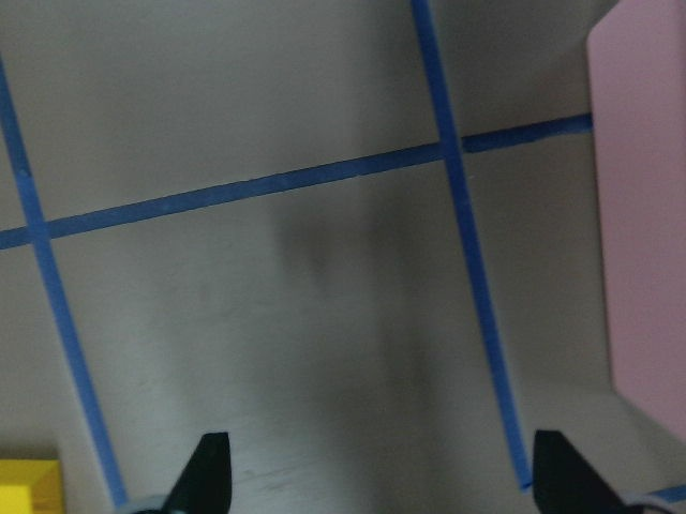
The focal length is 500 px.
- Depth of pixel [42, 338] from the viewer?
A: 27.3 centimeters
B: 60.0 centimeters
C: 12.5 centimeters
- A
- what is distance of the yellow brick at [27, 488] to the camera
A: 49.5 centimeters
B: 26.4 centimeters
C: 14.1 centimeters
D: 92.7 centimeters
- B
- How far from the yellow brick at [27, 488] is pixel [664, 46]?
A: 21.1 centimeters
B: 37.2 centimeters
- B
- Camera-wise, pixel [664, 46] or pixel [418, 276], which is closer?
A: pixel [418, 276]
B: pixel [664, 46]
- B
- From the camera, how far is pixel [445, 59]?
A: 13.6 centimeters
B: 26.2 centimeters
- B
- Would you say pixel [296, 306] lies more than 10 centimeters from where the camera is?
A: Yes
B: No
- A
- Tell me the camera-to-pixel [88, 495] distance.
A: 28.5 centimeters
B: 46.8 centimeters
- A
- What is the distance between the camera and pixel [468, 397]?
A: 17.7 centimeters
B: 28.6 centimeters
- B
